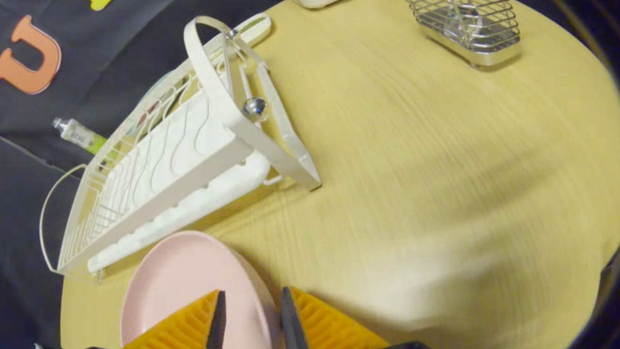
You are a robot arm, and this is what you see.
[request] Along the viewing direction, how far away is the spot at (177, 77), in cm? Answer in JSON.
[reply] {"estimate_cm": 28.7}
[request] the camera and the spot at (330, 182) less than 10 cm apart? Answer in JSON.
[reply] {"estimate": false}
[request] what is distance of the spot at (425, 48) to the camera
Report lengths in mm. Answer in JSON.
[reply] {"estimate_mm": 207}
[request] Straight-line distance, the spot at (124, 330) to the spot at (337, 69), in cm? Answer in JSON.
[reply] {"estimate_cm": 37.9}
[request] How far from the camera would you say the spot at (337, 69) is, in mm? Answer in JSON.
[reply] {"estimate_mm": 250}
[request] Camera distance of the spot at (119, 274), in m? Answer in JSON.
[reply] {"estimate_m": 0.270}
